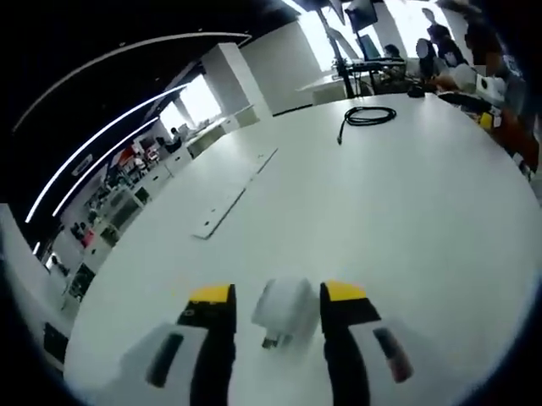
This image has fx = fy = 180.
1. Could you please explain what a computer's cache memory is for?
It keeps frequently used data close to the processor so that it can be reached quickly.
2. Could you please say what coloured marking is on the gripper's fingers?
Each finger has a yellow patch on it.
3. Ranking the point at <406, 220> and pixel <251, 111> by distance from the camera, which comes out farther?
Pixel <251, 111> is more distant.
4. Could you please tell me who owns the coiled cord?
The photo can't show that.
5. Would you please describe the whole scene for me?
A gripper with two dark fingers reaches over a large white surface, with a small pale object between the fingers. A flat, thin strip and a coiled dark cord lie farther away. Behind them is an office-like room with people, workstations, bright windows and linear ceiling lights.
